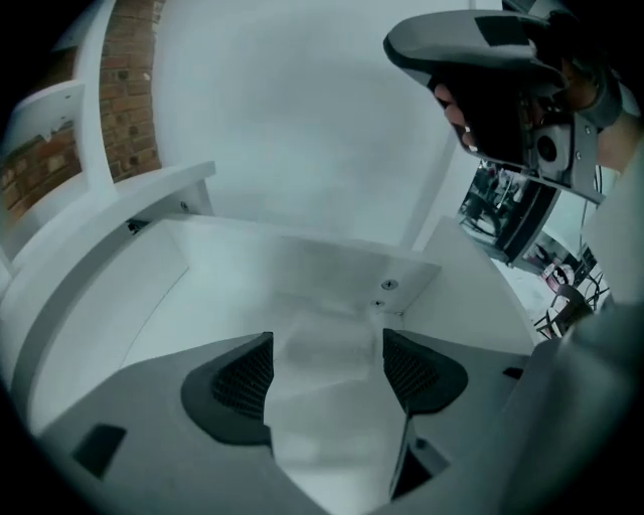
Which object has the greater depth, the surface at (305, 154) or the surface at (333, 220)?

Of the surface at (305, 154) and the surface at (333, 220), the more remote from the camera is the surface at (333, 220).

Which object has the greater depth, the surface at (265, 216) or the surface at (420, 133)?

Of the surface at (265, 216) and the surface at (420, 133), the more remote from the camera is the surface at (265, 216).

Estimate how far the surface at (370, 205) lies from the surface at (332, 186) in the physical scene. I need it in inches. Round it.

The 3D distance between the surface at (332, 186) and the surface at (370, 205) comes to 5 inches.

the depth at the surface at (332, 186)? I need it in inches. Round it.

The surface at (332, 186) has a depth from the camera of 16 inches.

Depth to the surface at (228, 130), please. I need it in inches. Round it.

In this image, the depth of the surface at (228, 130) is roughly 13 inches.

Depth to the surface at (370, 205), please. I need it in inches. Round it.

In this image, the depth of the surface at (370, 205) is roughly 16 inches.

